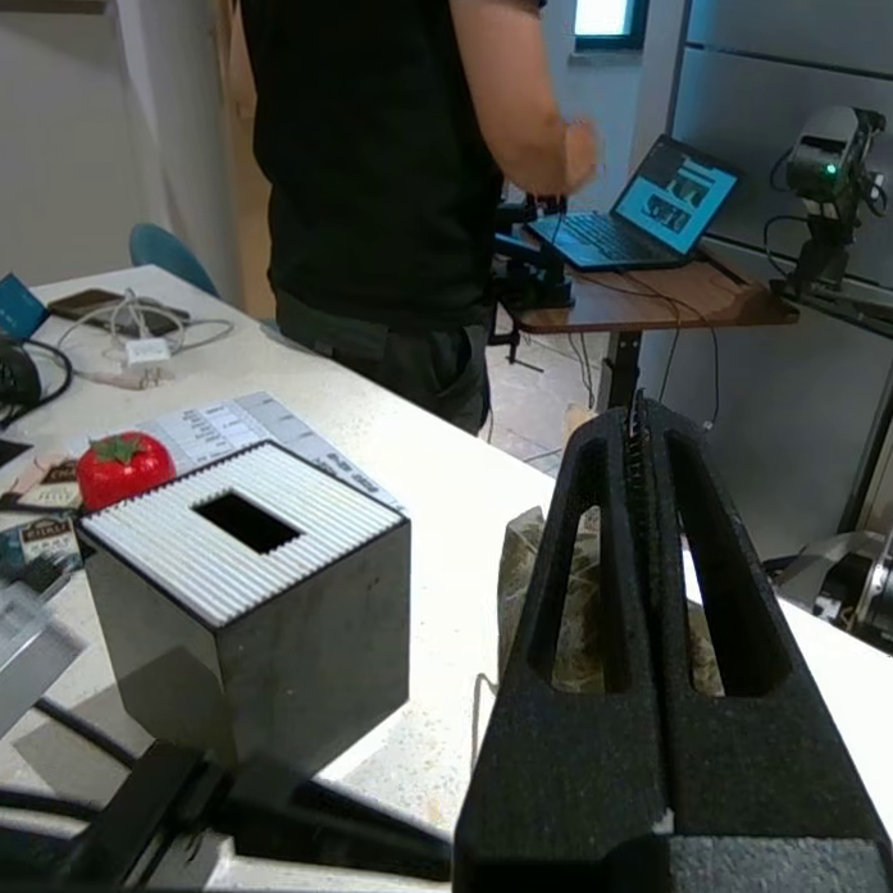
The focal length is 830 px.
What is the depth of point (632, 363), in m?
1.65
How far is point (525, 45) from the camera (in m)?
0.90
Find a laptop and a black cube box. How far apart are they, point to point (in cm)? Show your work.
Laptop: at (645, 235), depth ~ 167.5 cm
Black cube box: at (246, 568), depth ~ 44.8 cm
Difference in the image plane ~ 61.9 cm
Depth difference = 167.5 - 44.8 = 122.7 cm
Distance = sqrt(difference in the image plane**2 + depth difference**2) = sqrt(61.9**2 + 122.7**2) = 137.4 cm
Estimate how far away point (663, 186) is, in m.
1.70
